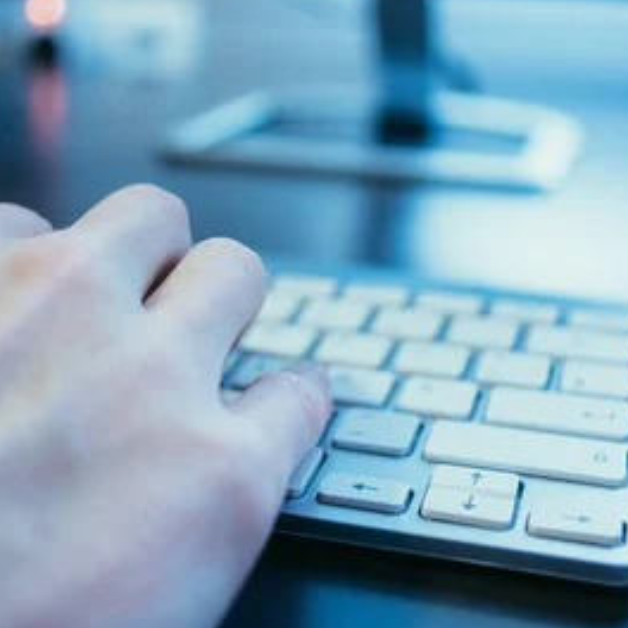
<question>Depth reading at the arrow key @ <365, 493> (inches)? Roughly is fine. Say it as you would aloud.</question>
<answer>Fifteen inches.</answer>
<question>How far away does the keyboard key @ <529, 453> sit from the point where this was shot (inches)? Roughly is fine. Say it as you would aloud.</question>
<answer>Sixteen inches.</answer>
